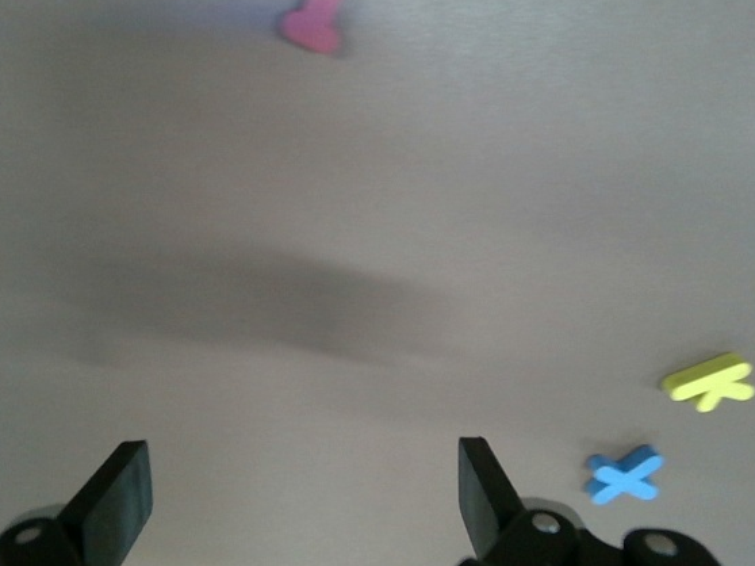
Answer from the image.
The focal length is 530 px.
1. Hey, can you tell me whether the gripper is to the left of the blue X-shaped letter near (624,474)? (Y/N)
Y
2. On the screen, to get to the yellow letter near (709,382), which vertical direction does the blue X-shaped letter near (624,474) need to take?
up
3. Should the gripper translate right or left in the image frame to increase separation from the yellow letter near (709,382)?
left
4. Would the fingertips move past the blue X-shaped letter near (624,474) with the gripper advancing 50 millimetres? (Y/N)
N
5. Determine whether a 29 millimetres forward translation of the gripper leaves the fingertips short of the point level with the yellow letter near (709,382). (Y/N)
Y
